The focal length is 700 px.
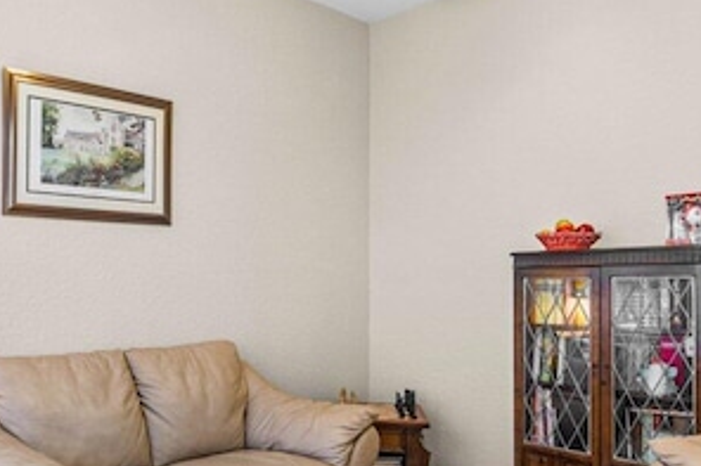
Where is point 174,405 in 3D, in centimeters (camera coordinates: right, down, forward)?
(-79, 77, 295)

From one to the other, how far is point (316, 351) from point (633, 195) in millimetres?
1878

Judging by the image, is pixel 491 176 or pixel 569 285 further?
pixel 491 176

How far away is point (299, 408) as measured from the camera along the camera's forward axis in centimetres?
314

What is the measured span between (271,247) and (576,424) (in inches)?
72.5

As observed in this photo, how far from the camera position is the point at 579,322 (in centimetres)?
328

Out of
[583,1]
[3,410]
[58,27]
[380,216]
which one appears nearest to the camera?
[3,410]

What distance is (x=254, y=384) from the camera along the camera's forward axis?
3354mm

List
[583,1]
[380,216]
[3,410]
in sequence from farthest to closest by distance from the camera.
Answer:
[380,216] → [583,1] → [3,410]

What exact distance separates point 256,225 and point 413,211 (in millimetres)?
1027

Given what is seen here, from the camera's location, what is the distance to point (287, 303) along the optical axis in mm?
4030

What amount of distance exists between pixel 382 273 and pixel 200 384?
1727mm

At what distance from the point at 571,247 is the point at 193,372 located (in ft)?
6.09

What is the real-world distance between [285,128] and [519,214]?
55.0 inches

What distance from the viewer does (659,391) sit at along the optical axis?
3.02 meters

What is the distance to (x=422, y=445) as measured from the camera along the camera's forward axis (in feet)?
12.4

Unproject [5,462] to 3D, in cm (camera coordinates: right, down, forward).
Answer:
(-104, 69, 194)

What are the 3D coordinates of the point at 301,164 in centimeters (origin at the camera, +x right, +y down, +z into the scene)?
(-31, -39, 421)

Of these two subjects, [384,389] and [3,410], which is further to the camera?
[384,389]

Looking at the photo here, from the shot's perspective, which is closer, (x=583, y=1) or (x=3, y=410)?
(x=3, y=410)

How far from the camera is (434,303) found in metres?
4.23

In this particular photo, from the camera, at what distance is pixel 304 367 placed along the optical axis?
4089 millimetres

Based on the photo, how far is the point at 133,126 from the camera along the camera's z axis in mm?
3349
